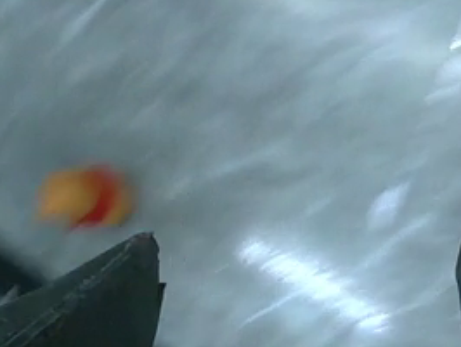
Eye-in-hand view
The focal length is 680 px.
Prompt: Determine whether the small orange toy seen at (x=89, y=196) is narrower than 4 cm.
Response: Yes.

Prompt: Please tell me the depth of the small orange toy seen at (x=89, y=196) as seen from the camera.
Response: 31.4 cm.

